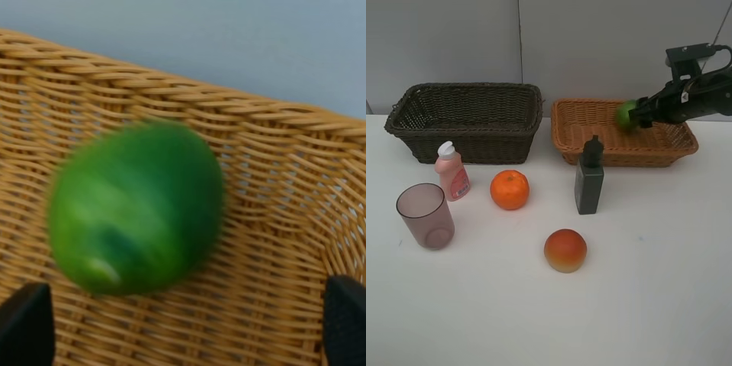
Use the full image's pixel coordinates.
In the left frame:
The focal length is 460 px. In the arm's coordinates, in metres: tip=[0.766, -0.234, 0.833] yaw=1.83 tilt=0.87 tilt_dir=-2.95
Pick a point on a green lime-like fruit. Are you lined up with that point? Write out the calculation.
Green lime-like fruit: pixel (136, 210)
Going straight down, the gripper lands at: (166, 350)
Gap right in the picture ≈ -0.015 m
Gap up in the picture ≈ 0.040 m
Picture right, in the arm's axes = (cos(yaw), sin(yaw)) = (cos(1.83), sin(1.83)) = (-0.256, 0.967)
Picture up, in the arm's axes = (-sin(yaw), cos(yaw)) = (-0.967, -0.256)
Move = gap right × picture right + gap up × picture up = -0.015 × (-0.256, 0.967) + 0.040 × (-0.967, -0.256) = (-0.035, -0.025) m
Goal = tip + move = (0.766, -0.234) + (-0.035, -0.025) = (0.731, -0.259) m
Distance to move = √((-0.035)² + (-0.025)²) = 0.043 m
Lined up (within 0.02 m)? 0.043 ≥ 0.02, so no
